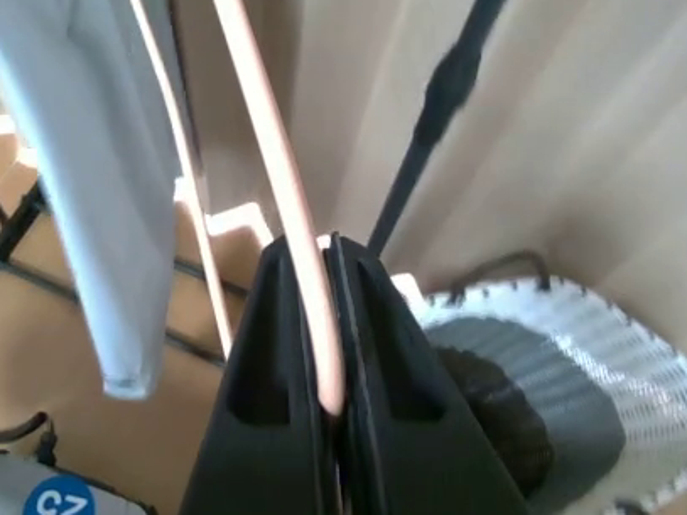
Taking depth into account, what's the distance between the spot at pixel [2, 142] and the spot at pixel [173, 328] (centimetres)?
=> 60.8cm
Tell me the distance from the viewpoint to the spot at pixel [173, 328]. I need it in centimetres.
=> 110.6cm
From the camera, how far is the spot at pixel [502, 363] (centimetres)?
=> 95.3cm
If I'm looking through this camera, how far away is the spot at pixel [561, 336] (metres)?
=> 0.843m
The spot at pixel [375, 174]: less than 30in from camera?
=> No
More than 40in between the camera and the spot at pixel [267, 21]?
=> No
